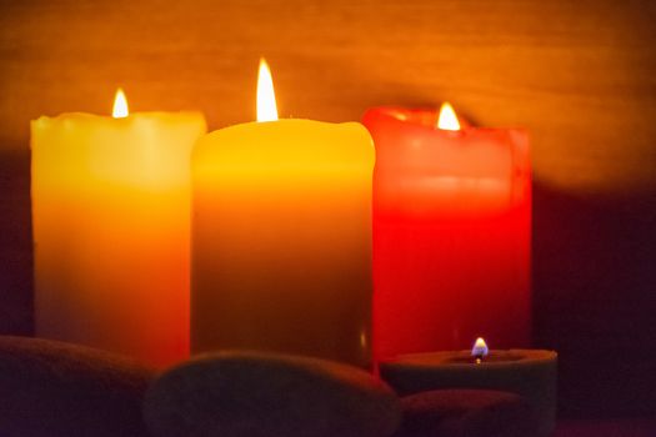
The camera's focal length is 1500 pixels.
### The red candle @ (449, 232) — depth, in millimetres? Format: JSON
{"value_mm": 642}

### The spot at pixel (511, 117) — depth, in millimetres? Format: JSON
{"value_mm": 719}

### The spot at pixel (576, 145) — depth, in millimetres? Format: JSON
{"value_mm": 718}

### The lit candle @ (284, 237) — depth, in millimetres? Format: JSON
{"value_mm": 579}

### The spot at pixel (387, 300) — depth, in millimetres? Format: JSON
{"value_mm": 641}

### The spot at pixel (491, 249) — depth, in millimetres? Format: JSON
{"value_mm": 646}

### Checking: how far is the red candle @ (449, 232) from the lit candle @ (284, 237), in millimetres? Format: JSON
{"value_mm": 93}

### Q: distance between the spot at pixel (576, 145) and the spot at pixel (387, 300), in millimetres? Format: JSON
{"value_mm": 140}

